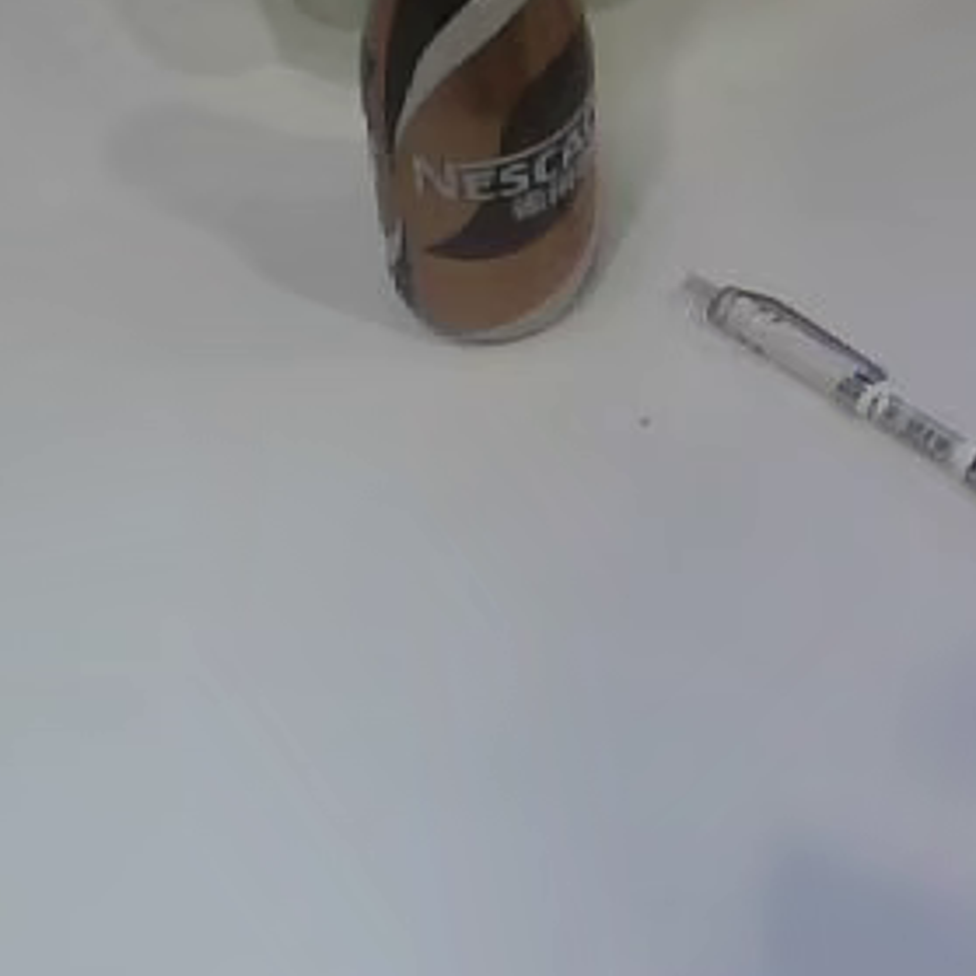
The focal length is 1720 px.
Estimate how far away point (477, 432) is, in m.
0.458
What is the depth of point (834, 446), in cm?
44.4
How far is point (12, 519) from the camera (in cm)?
46.2
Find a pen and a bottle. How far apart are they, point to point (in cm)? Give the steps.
Pen: at (760, 323), depth: about 45.5 cm
Bottle: at (481, 47), depth: about 38.7 cm
Gap in the image plane: about 8.9 cm
Depth gap = 45.5 - 38.7 = 6.8 cm
Straight-line distance = sqrt(gap in the image plane^2 + depth gap^2) = sqrt(8.9^2 + 6.8^2) = 11.2 cm
